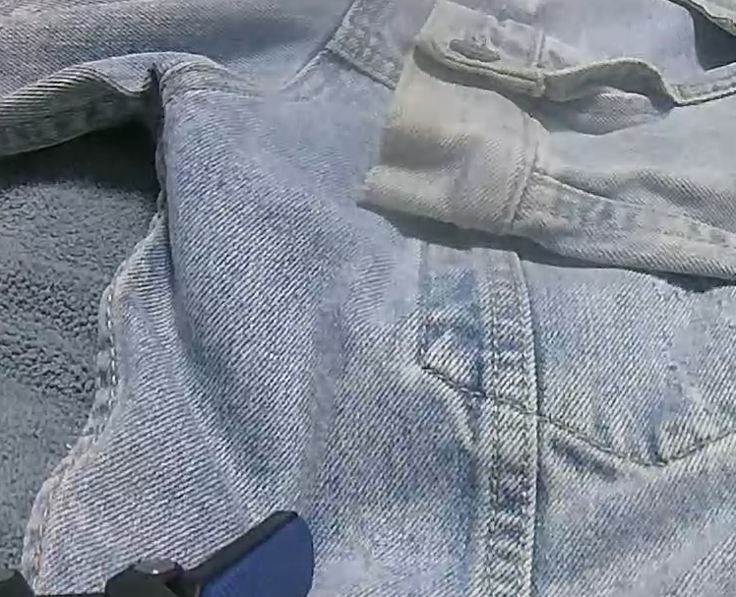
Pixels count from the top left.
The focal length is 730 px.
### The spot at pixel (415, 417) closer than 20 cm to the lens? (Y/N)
Y

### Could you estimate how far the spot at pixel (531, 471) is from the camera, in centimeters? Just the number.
14.0

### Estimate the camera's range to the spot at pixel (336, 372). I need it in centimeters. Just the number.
15.6

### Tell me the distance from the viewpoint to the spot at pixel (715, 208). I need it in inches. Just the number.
7.9

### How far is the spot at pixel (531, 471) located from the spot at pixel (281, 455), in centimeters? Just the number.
5.0

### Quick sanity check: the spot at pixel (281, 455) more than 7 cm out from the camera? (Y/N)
Y

